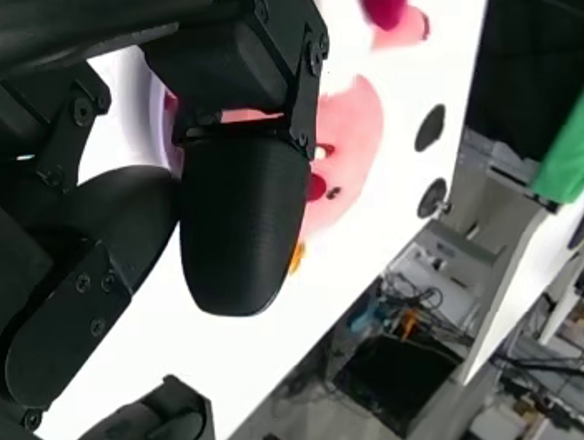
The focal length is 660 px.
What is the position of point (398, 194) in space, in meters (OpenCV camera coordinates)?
(0.122, -0.031, 0.784)

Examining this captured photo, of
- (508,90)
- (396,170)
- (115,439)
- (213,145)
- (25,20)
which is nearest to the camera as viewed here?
(25,20)

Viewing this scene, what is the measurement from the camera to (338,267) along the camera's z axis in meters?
0.76

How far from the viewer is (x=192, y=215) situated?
127 millimetres

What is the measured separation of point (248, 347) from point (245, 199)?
22.48 inches

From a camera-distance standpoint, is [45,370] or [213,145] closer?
[45,370]

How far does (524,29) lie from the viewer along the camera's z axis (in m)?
0.98

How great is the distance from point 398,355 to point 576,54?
6.048 feet

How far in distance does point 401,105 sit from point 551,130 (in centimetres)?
50.3

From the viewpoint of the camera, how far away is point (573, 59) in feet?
3.16

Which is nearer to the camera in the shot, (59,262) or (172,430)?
(59,262)

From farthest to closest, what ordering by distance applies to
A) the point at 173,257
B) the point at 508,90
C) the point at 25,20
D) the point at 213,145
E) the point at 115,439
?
the point at 508,90 > the point at 173,257 > the point at 115,439 > the point at 213,145 > the point at 25,20

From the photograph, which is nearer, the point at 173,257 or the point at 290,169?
the point at 290,169

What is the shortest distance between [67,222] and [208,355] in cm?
52.7

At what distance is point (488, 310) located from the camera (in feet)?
4.73

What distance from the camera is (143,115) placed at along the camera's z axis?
1.211 feet

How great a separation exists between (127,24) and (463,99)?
752 mm

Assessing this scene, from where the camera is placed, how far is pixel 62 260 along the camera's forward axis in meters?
0.10

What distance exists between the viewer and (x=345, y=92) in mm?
364

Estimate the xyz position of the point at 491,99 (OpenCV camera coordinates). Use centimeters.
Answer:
(32.2, -19.8, 109.4)

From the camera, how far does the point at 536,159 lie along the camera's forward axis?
111.6 cm

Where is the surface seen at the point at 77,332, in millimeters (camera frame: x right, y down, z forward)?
(-32, 17, 97)

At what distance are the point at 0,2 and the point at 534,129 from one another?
1106mm
